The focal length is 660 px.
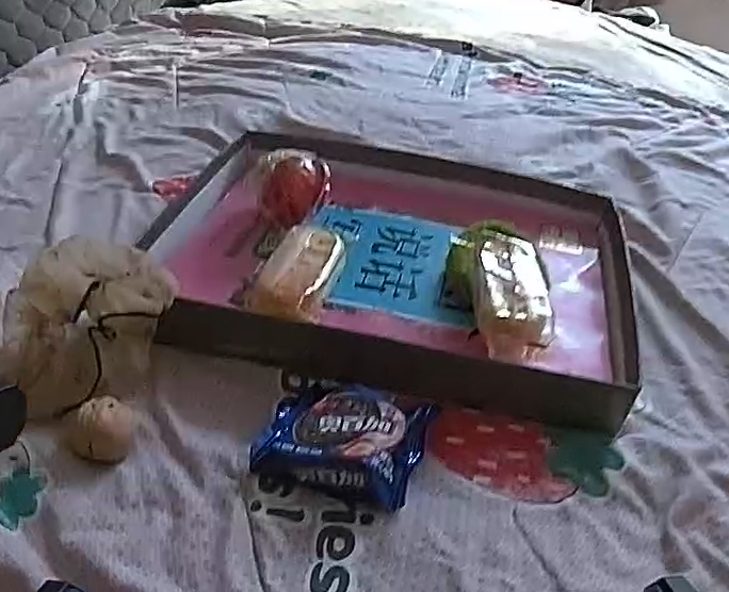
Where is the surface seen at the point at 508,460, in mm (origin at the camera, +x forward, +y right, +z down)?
(311, 72, 80)

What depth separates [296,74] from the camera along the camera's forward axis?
28.65 inches

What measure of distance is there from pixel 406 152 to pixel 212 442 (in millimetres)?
302

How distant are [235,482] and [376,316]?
14.4 centimetres

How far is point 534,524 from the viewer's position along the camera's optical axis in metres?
0.276

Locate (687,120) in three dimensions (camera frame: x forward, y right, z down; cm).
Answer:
(79.3, 43.4, -25.2)

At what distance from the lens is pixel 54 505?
0.847 feet

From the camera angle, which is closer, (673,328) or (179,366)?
(179,366)

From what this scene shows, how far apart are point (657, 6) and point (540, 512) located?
2.727 m

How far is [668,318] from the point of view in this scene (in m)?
0.420

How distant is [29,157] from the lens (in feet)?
1.793

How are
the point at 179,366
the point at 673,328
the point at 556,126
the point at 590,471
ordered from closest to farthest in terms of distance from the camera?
the point at 590,471
the point at 179,366
the point at 673,328
the point at 556,126

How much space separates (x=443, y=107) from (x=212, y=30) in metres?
0.422

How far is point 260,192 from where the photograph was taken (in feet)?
1.472

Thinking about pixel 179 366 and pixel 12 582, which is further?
pixel 179 366

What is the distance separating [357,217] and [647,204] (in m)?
0.262

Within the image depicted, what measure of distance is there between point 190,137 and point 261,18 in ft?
1.502

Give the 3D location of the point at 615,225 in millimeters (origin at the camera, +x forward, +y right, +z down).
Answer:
(465, 187, -57)

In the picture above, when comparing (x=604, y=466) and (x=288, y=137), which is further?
(x=288, y=137)

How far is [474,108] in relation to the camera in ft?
2.199

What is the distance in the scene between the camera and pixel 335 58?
2.561 feet

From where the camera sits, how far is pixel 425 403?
0.336 m

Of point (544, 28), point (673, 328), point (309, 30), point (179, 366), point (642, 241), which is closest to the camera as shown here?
point (179, 366)
